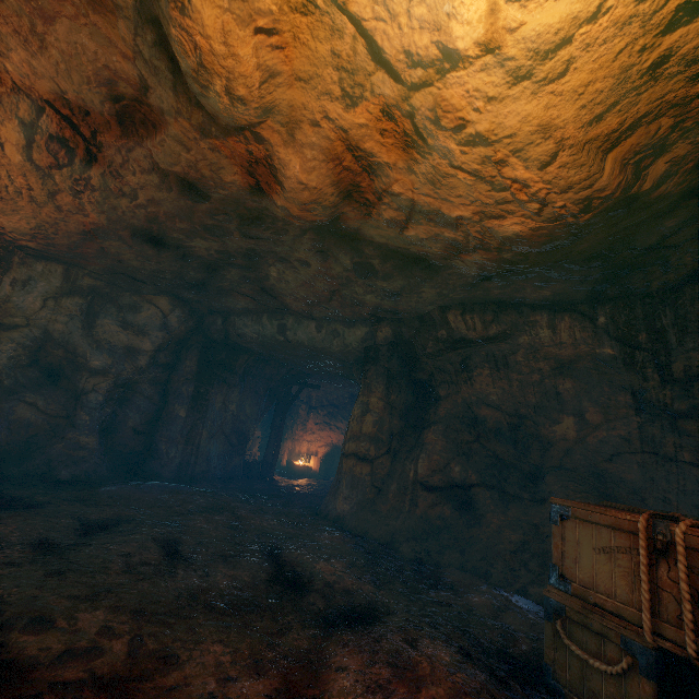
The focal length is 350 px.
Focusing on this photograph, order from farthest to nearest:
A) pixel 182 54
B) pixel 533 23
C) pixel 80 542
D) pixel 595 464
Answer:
pixel 595 464 > pixel 80 542 > pixel 182 54 > pixel 533 23

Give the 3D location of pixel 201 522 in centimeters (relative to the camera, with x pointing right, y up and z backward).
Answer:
(-276, -323, -652)

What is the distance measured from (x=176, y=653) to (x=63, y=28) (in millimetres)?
5609

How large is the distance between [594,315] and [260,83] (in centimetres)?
635

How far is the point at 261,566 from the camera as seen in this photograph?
4996 millimetres

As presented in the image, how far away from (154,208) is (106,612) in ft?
16.8

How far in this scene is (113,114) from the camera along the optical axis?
403cm

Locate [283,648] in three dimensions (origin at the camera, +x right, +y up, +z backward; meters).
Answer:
(-0.61, -2.78, -3.25)

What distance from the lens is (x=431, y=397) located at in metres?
9.15

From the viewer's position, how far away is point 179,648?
2.92 metres

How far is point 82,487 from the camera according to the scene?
24.7ft

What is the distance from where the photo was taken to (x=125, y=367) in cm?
977

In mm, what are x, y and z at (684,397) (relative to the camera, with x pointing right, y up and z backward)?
(5496, -780, -5738)

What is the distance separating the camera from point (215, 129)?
12.0ft

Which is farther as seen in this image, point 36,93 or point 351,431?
point 351,431

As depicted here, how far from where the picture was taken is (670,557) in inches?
110

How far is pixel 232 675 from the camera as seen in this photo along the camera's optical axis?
9.16ft

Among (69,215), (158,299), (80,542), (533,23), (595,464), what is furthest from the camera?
(158,299)

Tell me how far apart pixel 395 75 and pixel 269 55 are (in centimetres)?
108

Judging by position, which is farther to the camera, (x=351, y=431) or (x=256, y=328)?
(x=256, y=328)

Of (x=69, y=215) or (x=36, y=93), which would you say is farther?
(x=69, y=215)

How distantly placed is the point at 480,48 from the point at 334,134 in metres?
1.64

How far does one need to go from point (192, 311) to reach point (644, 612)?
11.2 metres
